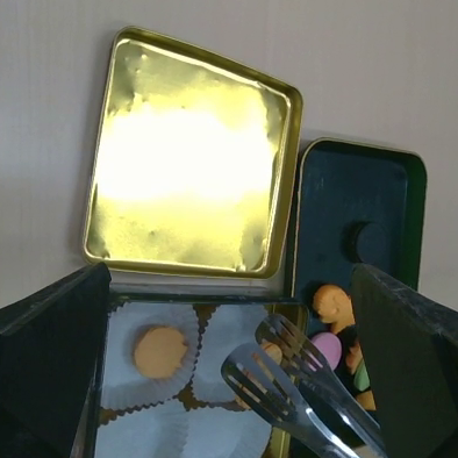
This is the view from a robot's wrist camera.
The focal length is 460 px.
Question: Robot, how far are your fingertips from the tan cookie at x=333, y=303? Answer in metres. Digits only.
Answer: 0.311

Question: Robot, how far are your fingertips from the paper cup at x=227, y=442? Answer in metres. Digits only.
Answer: 0.295

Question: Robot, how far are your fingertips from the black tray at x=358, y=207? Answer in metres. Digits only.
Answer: 0.349

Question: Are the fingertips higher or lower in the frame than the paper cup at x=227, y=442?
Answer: higher

